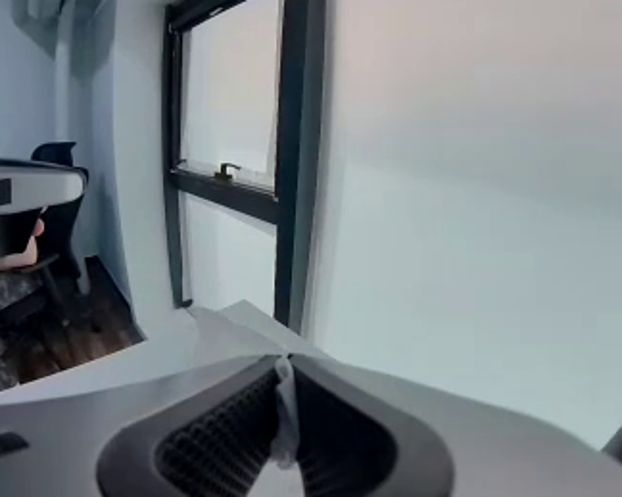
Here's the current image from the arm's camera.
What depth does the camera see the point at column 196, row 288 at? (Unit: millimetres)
Approximately 1634 millimetres

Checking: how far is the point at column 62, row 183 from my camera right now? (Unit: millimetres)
Approximately 174 millimetres

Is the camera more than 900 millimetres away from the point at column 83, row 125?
Yep

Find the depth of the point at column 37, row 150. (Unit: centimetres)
Approximately 118.0 centimetres

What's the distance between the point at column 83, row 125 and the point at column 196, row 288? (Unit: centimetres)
Approximately 129.6 centimetres

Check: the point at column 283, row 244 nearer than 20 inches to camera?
Nope

